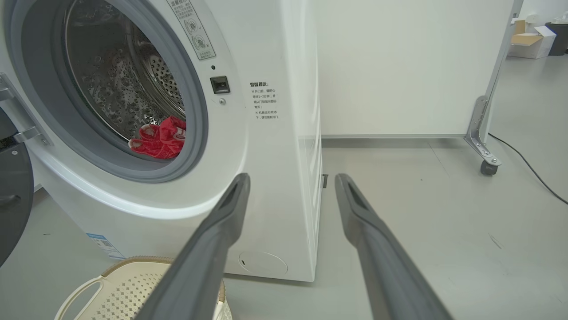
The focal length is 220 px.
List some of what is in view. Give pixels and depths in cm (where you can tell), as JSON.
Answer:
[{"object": "black cable", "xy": [537, 175]}, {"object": "warning sticker", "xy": [190, 29], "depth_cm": 23.7}, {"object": "castor", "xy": [486, 167], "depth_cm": 70.1}]

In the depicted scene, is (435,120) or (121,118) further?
(435,120)

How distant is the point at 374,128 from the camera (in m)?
0.857

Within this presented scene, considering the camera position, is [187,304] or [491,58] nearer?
[187,304]

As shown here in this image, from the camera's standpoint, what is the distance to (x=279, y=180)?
31.4 centimetres

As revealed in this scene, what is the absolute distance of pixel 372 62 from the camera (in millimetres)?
709

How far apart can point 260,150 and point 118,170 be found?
289 mm

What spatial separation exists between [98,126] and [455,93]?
99.8 centimetres

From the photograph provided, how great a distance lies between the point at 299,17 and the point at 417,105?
0.680 meters

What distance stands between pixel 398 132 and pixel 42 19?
97.7 cm

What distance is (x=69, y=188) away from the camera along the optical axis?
418mm

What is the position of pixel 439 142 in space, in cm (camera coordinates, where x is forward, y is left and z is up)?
(89.6, -65.7, 6.6)

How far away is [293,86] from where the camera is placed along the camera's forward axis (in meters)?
0.241

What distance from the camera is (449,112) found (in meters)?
0.763

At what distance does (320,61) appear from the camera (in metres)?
0.735

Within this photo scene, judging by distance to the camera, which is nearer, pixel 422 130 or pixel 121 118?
pixel 121 118

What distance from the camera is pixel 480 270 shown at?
0.468 meters

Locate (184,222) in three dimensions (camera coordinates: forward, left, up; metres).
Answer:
(0.410, 0.182, -0.120)
